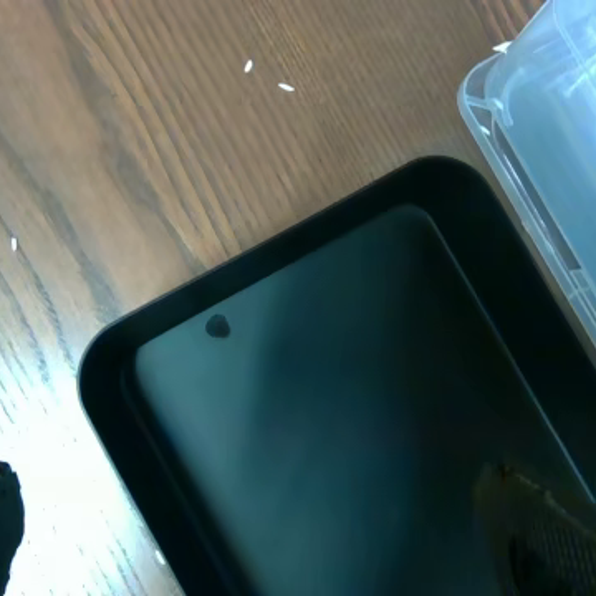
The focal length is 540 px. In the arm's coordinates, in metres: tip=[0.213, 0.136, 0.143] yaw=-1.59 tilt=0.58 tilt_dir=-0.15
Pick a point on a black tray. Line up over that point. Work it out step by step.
Black tray: at (361, 365)
Spot straight below the gripper: (214, 411)
Gap right in the image ≈ 0.070 m
Gap up in the image ≈ 0.022 m
Image right, in the arm's axes = (cos(yaw), sin(yaw)) = (cos(-1.59), sin(-1.59)) = (-0.019, -1.000)
Image up, in the arm's axes = (-sin(yaw), cos(yaw)) = (1.000, -0.019)
Move = gap right × image right + gap up × image up = 0.070 × (-0.019, -1.000) + 0.022 × (1.000, -0.019) = (0.021, -0.070) m
New position = tip + move = (0.213, 0.136) + (0.021, -0.070) = (0.234, 0.066) m
Distance to move = √(0.021² + (-0.070)²) = 0.073 m
Lined up before the move (within 0.02 m)? 0.073 ≥ 0.02, so no
